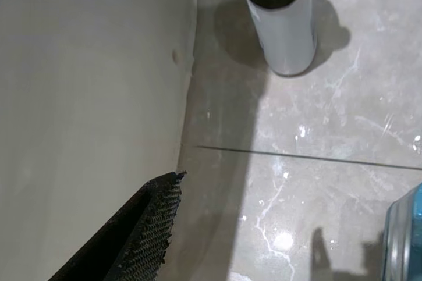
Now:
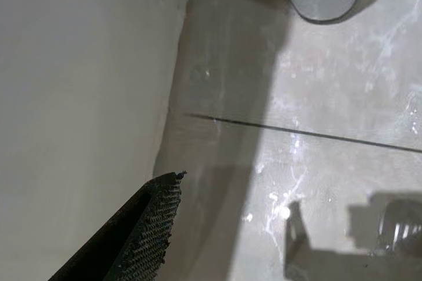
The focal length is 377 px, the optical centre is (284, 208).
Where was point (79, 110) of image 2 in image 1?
[128, 145]
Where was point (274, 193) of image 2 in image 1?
[262, 199]
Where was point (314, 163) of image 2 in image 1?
[290, 176]
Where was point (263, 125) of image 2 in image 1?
[251, 151]
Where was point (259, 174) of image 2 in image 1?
[250, 187]
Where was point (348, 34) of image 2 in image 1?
[309, 83]
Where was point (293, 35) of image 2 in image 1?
[270, 86]
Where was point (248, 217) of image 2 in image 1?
[243, 218]
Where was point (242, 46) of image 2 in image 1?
[233, 96]
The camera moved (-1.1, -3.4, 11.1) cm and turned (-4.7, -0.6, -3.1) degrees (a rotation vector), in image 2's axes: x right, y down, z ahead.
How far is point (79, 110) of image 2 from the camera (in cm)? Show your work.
In image 1: (128, 145)
Lens distortion: small
With the camera's turn undone = (128, 145) rotated by (4.7, 0.6, 3.1) degrees = (134, 105)
Disparity in x = 134 − 79 = 55 px
Pixels from centre = 134 − 284 = -150 px
Depth = (focal length × move right − pixels from centre × move ahead) ÷ disparity = (377 × (-1.1) − (-150) × 11.1) ÷ 55 = (-414.7 − (-1665)) ÷ 55 = 1250.3 ÷ 55 = 22.7 cm
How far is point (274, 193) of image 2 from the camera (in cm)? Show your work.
In image 1: (262, 199)
Lens distortion: small
With the camera's turn undone = (262, 199) rotated by (4.7, 0.6, 3.1) degrees = (267, 167)
Disparity in y = 167 − 193 = -26 px
Pixels from centre = 167 − 208 = -41 px
Depth = (focal length × move down − pixels from centre × move ahead) ÷ disparity = (377 × (-3.4) − (-41) × 11.1) ÷ (-26) = (-1281.8 − (-455.1)) ÷ (-26) = -826.7 ÷ (-26) = 31.8 cm
